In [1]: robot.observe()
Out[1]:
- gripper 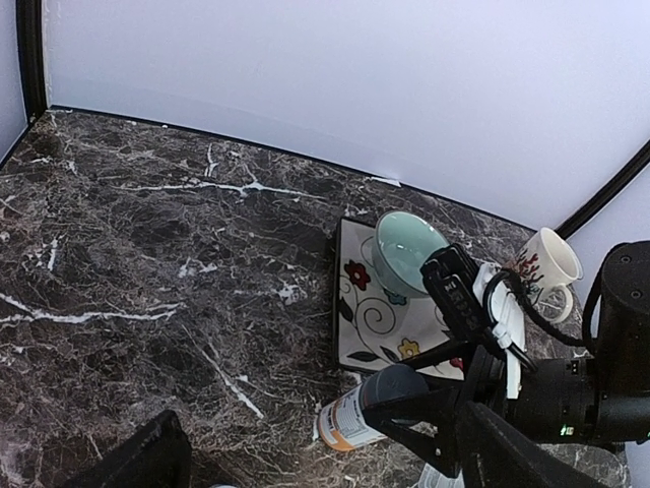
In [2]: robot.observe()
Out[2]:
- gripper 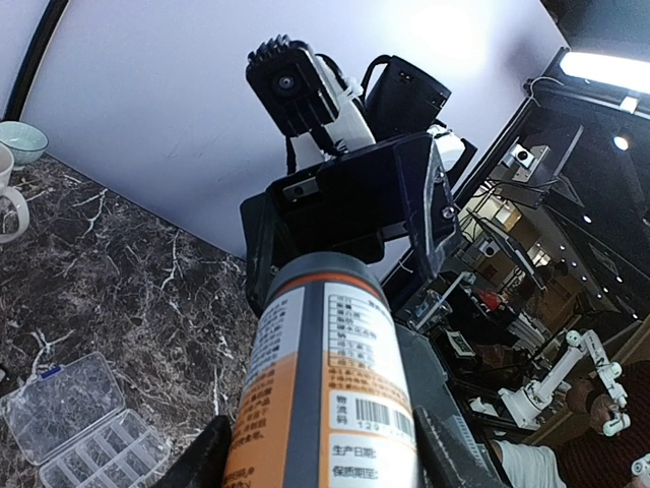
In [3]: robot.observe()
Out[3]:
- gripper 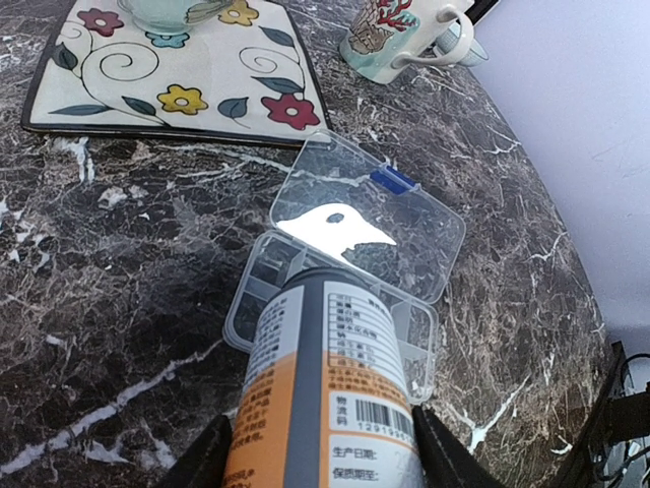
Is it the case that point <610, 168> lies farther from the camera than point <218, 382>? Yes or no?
Yes

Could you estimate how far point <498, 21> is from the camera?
The depth is 569 millimeters.

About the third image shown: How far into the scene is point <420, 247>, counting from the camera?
I'd estimate 265 millimeters.

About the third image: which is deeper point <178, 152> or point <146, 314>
Point <178, 152>.

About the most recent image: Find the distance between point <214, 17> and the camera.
Approximately 262 millimeters.

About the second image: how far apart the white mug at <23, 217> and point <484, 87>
Roughly 877 millimeters.

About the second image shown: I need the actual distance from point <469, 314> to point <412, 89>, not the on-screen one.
About 3461 millimeters.

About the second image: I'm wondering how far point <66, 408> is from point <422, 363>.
~798 millimeters

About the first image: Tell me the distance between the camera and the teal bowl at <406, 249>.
The teal bowl at <406, 249> sits about 439 millimeters away.

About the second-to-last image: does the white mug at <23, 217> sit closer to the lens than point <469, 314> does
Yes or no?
Yes

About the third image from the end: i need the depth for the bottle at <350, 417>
I'd say 247 millimeters.

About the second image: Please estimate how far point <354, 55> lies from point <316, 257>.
About 632 millimeters.

